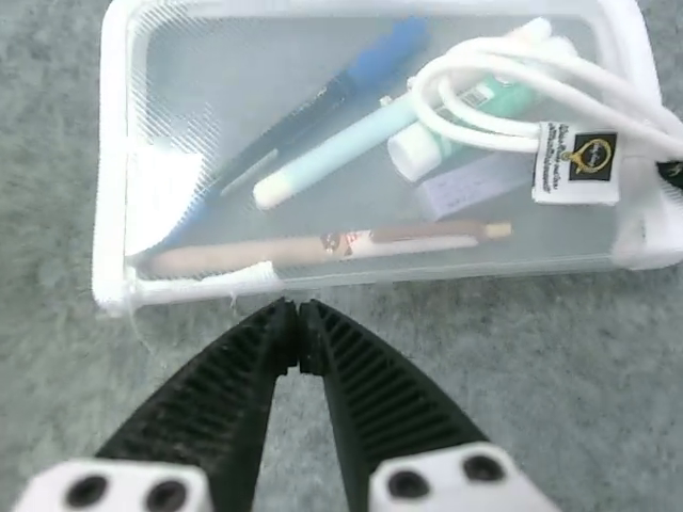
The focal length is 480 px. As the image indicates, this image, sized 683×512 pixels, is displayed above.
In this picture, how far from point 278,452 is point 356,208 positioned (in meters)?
0.10

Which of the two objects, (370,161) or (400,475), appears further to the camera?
(370,161)

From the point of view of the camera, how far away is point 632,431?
7.50 inches

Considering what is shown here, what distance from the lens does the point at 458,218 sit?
199mm

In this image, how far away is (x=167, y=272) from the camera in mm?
184

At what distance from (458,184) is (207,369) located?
0.13 metres

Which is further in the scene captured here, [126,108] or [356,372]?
[126,108]

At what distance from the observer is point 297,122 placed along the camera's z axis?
0.20 meters

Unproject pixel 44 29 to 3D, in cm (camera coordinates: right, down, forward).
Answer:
(-12.8, -9.5, 20.0)

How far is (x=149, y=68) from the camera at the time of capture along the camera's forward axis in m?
0.20

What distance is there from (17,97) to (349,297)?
158 millimetres

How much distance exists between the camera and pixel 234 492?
85 mm

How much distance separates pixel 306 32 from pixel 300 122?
1.57 inches

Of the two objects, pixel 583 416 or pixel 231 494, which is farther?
pixel 583 416

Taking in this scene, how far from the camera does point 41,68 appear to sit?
198mm

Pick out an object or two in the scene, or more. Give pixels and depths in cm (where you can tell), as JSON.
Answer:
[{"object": "looped white cord", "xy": [512, 141]}, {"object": "pouch", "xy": [193, 96], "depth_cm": 20.0}, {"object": "tan pencil", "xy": [321, 249], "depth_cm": 19.4}, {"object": "pale blue marker", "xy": [342, 144], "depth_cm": 20.1}, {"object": "blue pen", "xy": [321, 101], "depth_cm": 20.3}]

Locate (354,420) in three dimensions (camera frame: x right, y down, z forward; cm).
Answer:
(0.1, 3.1, 9.2)

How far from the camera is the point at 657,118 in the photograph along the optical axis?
16.9 centimetres
